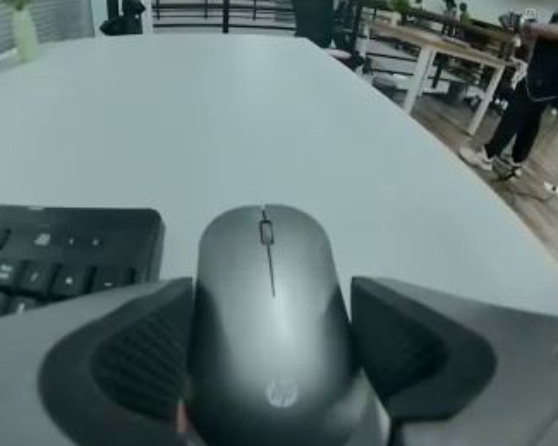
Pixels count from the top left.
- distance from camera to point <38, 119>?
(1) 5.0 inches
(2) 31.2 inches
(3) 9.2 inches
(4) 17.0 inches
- (3) 9.2 inches
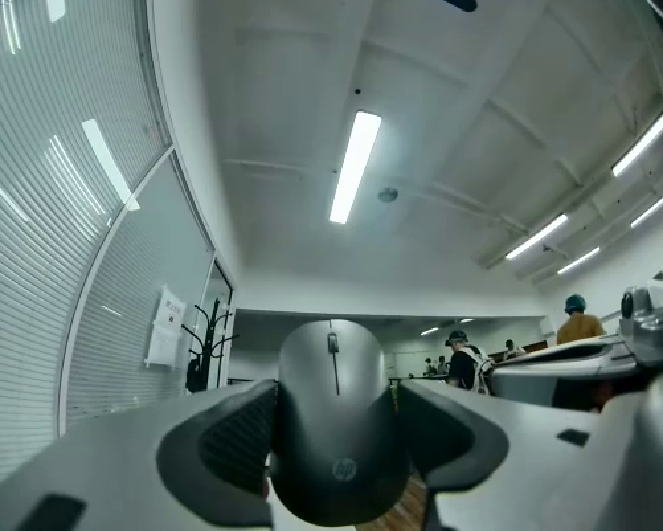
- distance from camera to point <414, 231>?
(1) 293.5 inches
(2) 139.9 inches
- (2) 139.9 inches
